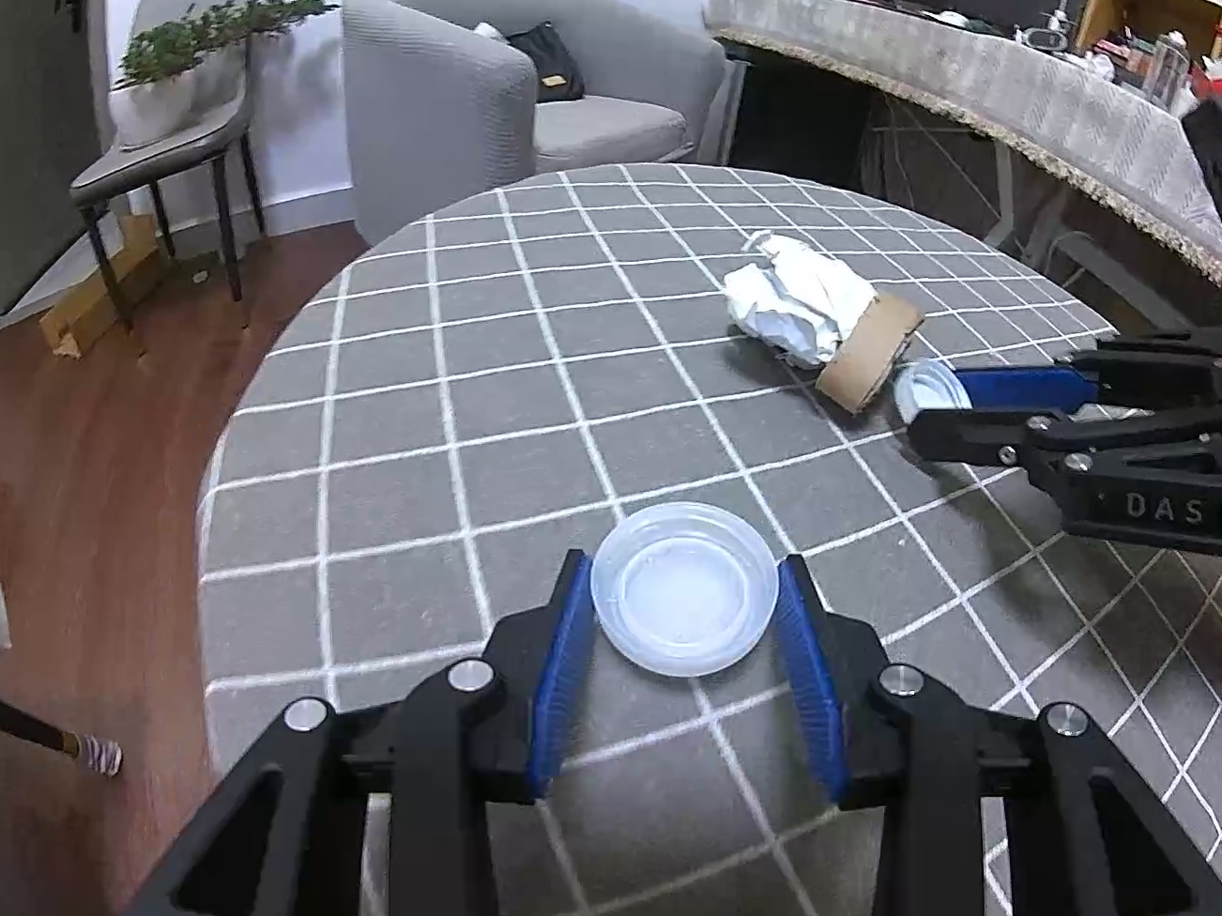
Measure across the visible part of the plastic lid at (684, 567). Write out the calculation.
Actual size ≈ 4.0 cm
Opposite edges: (684, 502), (684, 678)
Size in the image = 678 − 502 = 176 px
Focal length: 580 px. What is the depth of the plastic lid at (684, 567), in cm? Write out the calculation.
Distance from the camera = focal length × actual size ÷ size in the image = 580 × 4.0 ÷ 176 = 13.2 cm
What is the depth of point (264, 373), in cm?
16.9
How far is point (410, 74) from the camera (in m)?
0.692
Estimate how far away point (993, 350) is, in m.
0.255
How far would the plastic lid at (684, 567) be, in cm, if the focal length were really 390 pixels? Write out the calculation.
Distance from the camera = focal length × actual size ÷ size in the image = 390 × 4.0 ÷ 176 = 8.9 cm
